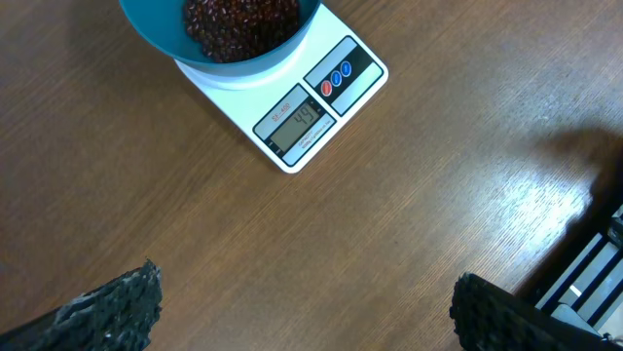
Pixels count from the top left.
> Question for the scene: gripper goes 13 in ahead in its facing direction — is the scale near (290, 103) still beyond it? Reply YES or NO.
NO
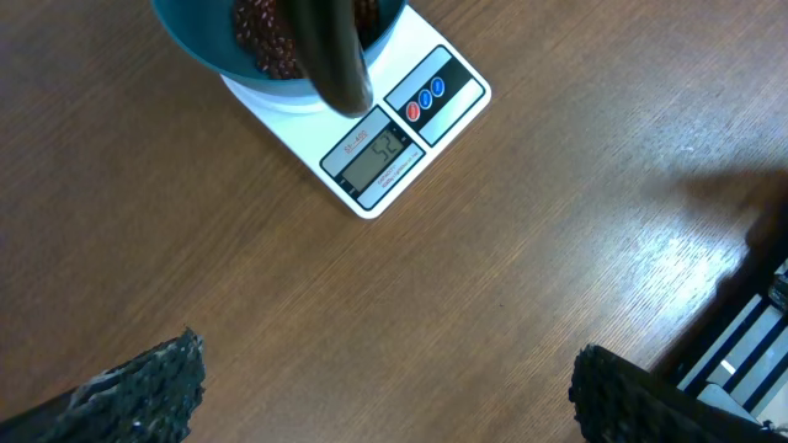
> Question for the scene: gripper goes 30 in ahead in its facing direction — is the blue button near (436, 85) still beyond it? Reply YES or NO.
NO
